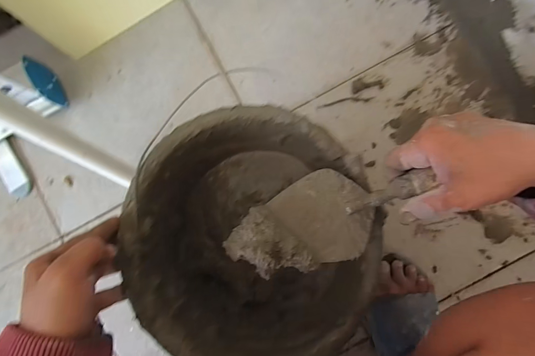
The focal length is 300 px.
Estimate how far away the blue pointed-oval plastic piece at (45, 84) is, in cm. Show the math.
Opposite edges: (21, 61), (68, 101)
Actual size ≈ 10.4 cm
Size in the image = √((68 - 21)² + (101 - 61)²) = 62 px
Distance from the camera = focal length · actual size / size in the image = 300 · 10.4 / 62 = 50.3 cm
